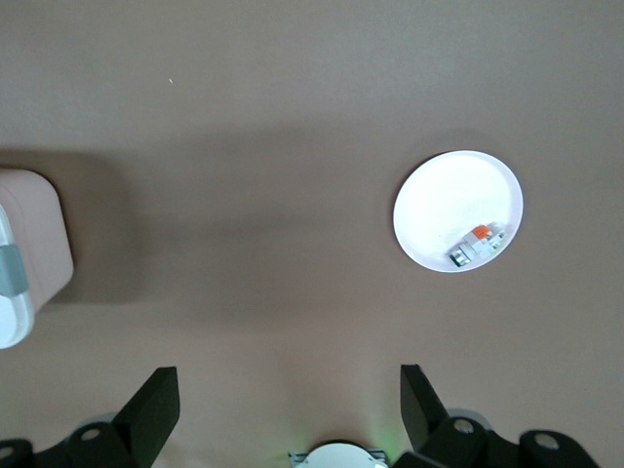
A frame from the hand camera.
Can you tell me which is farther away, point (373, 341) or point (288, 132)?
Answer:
point (373, 341)
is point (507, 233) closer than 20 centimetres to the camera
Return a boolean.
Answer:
false
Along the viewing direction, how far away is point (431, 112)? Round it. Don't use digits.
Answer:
fifty-two centimetres
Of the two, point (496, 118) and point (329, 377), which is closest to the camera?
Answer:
point (496, 118)
